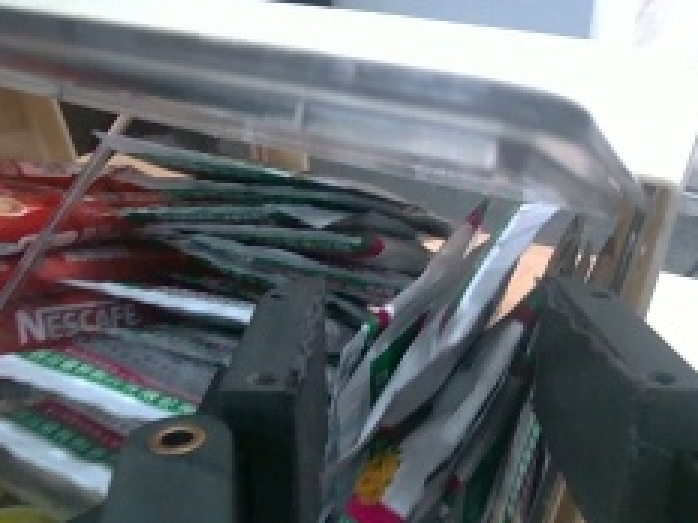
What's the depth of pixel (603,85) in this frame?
about 0.144 m
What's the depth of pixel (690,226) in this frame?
about 1.606 m
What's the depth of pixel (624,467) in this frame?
about 0.073 m
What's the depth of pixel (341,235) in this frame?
about 0.156 m
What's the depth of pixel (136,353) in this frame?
about 0.159 m
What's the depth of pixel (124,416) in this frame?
about 0.127 m
